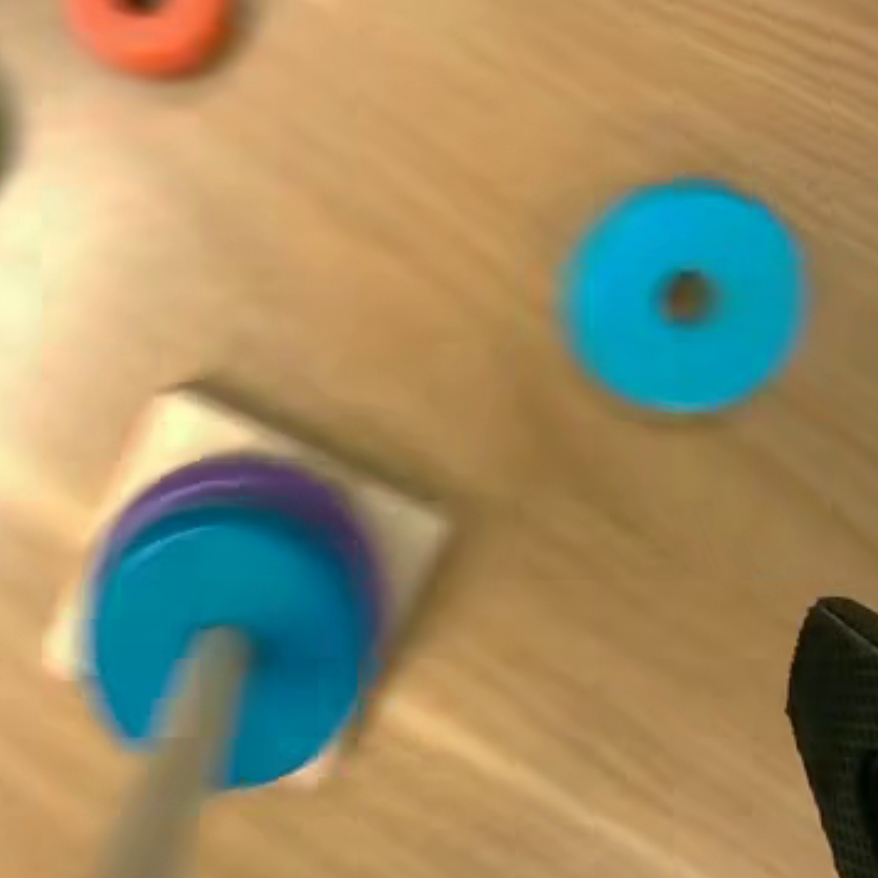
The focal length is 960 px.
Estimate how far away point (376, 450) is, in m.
0.272
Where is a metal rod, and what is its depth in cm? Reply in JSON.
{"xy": [156, 827], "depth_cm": 15.2}
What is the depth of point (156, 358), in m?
0.272
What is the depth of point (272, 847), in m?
0.281
